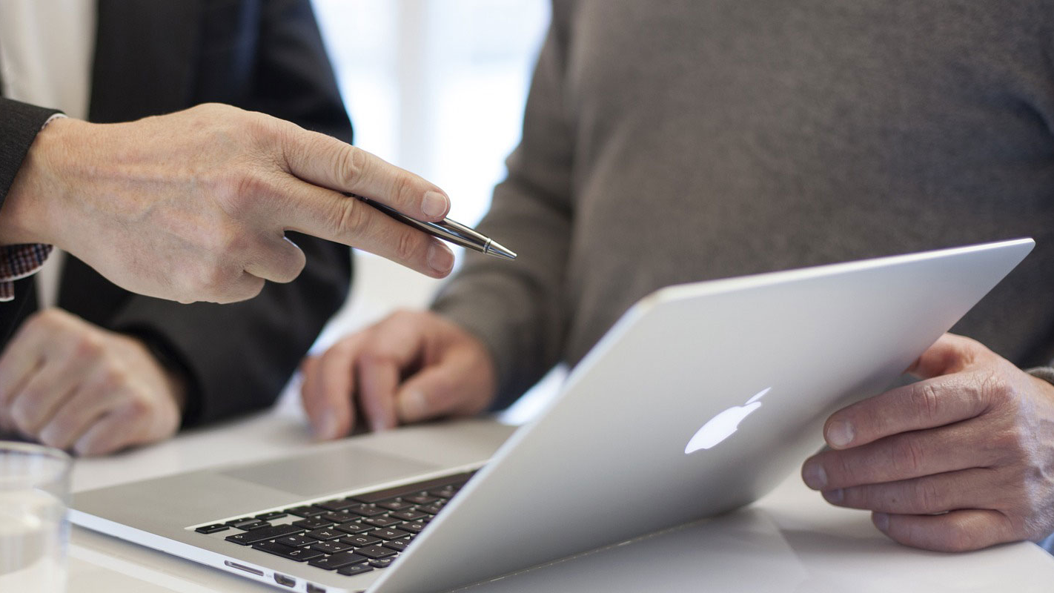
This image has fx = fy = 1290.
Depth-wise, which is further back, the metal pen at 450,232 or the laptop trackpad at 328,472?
the laptop trackpad
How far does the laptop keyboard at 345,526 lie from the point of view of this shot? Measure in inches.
19.8 inches
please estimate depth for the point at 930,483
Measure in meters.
0.518 meters
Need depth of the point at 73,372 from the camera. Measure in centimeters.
68.5 centimeters
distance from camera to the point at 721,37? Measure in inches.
32.5 inches
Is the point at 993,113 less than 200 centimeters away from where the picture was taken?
yes
